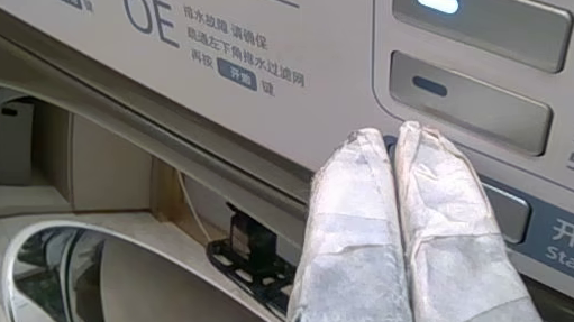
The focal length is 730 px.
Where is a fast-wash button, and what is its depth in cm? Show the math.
Pixel: (451, 95)
Edges: (390, 74), (547, 133)
Size in pixels = √((547 - 390)² + (133 - 74)²) = 168 px
Physical size ≈ 2.8 cm
Depth = focal length × physical size / size in pixels = 730 × 2.8 / 168 = 12.2 cm
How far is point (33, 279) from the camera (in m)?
0.44
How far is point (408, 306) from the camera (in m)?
0.09
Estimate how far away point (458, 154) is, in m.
0.12
